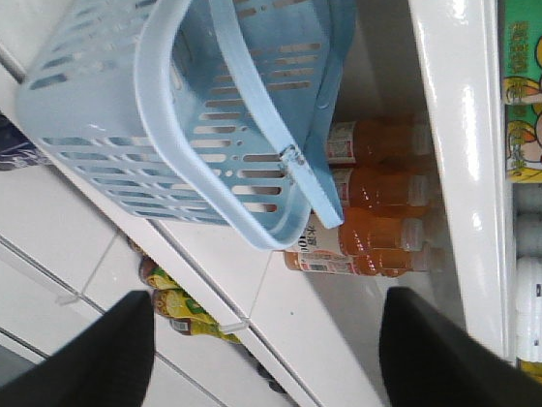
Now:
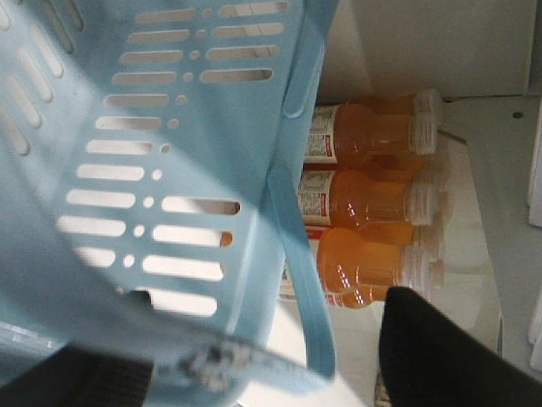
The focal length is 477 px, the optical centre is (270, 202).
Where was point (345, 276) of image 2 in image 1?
[359, 242]
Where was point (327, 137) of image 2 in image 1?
[348, 142]
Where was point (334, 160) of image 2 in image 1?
[353, 160]
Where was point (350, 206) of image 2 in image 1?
[365, 193]
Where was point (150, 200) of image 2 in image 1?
[235, 156]
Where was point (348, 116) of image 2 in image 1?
[364, 128]
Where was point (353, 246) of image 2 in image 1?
[366, 220]
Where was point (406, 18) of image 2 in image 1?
[406, 57]
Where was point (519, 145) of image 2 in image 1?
hidden
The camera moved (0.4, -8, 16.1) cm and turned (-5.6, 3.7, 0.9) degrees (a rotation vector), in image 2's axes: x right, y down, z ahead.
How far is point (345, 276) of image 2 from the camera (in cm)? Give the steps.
In image 1: (359, 242)
Lens distortion: small
Without the rotation = (359, 242) rotated by (5.6, -3.7, -0.9) degrees = (327, 194)
Parallax in y = 194 - 276 = -82 px
Pixels from centre = 194 - 202 = -8 px
Depth = (focal length * move down - pixels from centre * move ahead) / parallax = (477 * (-8) - (-8) * 16.1) / (-82) = (-3816 - (-128.8)) / (-82) = -3687.2 / (-82) = 45.0 cm
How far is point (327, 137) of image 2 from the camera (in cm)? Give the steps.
In image 1: (348, 142)
Lens distortion: small
Without the rotation = (348, 142) rotated by (5.6, -3.7, -0.9) degrees = (316, 94)
Parallax in y = 94 - 137 = -43 px
Pixels from centre = 94 - 202 = -108 px
Depth = (focal length * move down - pixels from centre * move ahead) / parallax = (477 * (-8) - (-108) * 16.1) / (-43) = (-3816 - (-1738.8)) / (-43) = -2077.2 / (-43) = 48.3 cm
